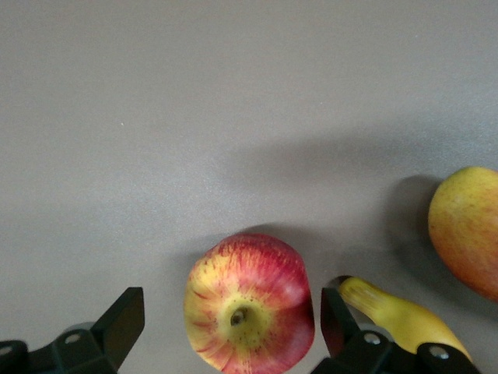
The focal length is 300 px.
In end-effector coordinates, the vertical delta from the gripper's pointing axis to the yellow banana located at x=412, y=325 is 13 millimetres down.
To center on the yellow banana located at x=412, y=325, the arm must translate right.
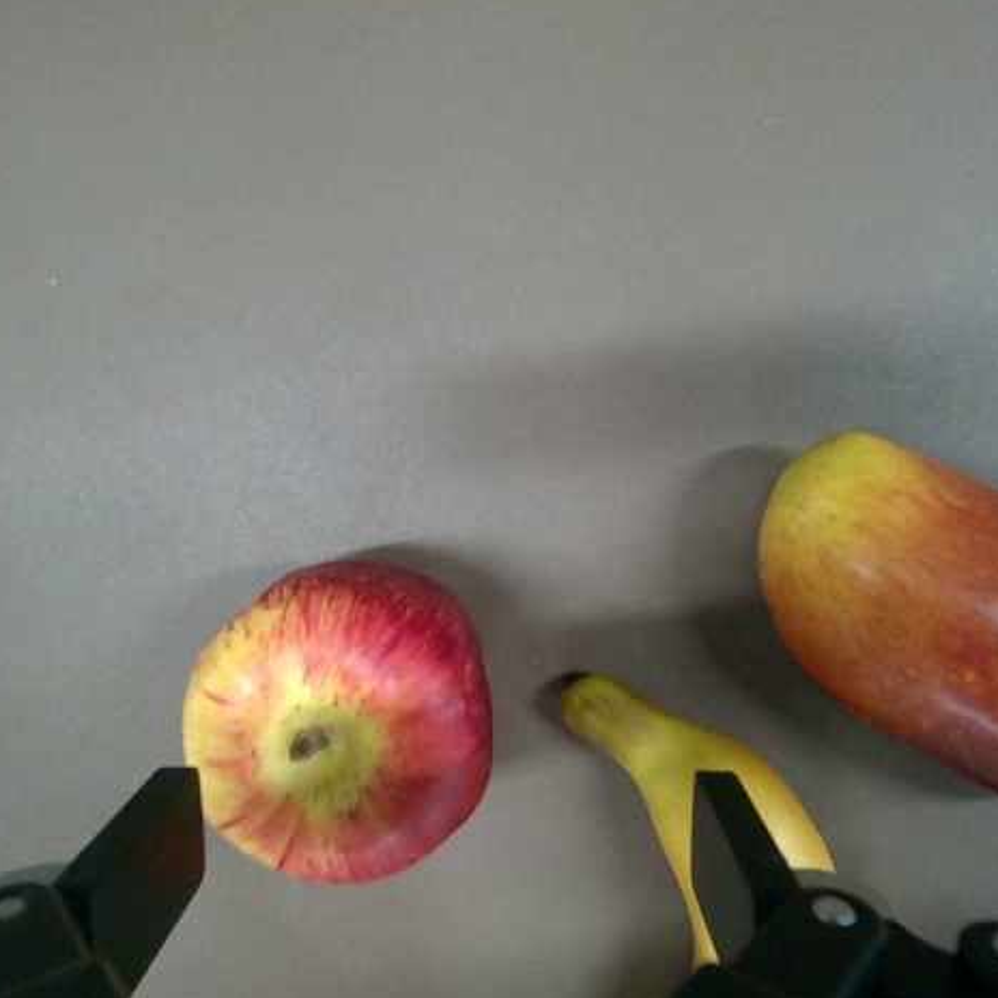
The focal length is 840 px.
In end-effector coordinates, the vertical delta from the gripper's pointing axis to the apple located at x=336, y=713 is 18 millimetres up.
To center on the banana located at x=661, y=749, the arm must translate right.
